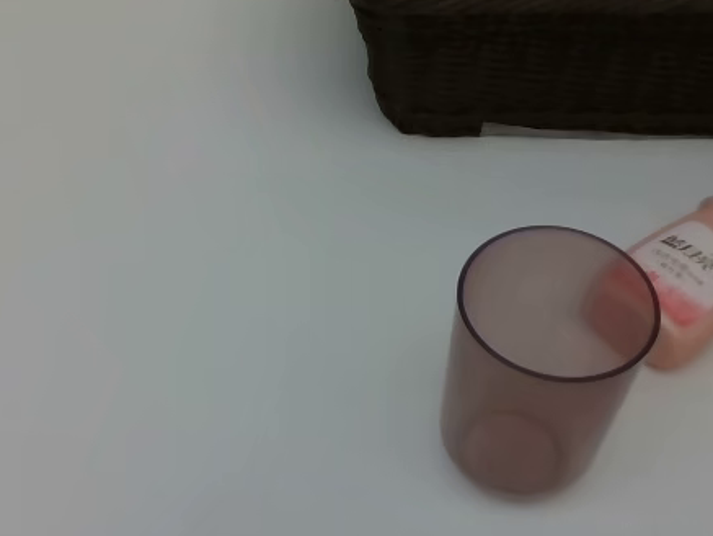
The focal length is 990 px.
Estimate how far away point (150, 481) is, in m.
0.395
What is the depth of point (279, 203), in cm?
49.4
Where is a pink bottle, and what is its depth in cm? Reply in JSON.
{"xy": [705, 273], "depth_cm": 42.2}
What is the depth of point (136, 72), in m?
0.555
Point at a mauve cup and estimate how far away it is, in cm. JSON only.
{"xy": [549, 358], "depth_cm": 38.3}
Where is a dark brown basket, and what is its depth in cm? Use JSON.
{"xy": [596, 64], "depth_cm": 47.9}
